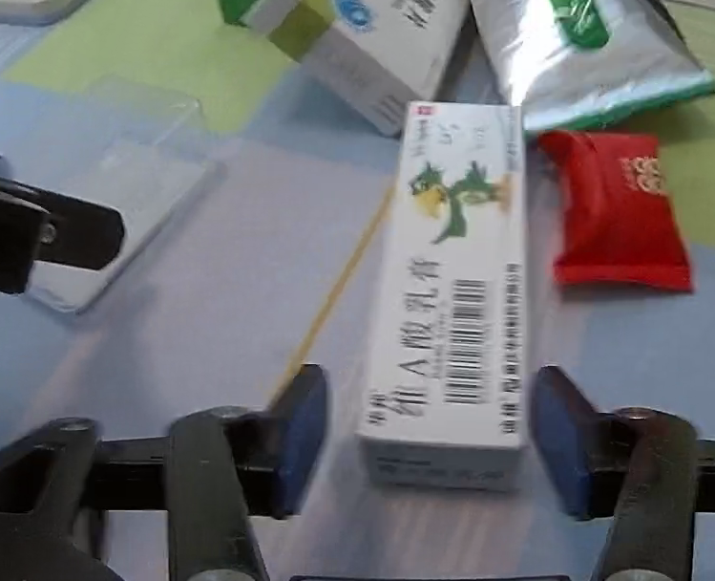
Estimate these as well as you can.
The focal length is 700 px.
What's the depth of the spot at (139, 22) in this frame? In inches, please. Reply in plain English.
That's 13.2 inches.
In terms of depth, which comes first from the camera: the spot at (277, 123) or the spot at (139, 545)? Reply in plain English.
The spot at (139, 545), it seems.
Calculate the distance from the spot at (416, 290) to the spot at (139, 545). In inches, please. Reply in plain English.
About 3.9 inches apart.
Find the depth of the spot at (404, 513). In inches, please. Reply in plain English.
It's roughly 6.9 inches from the lens.
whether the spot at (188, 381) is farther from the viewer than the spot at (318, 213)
No.
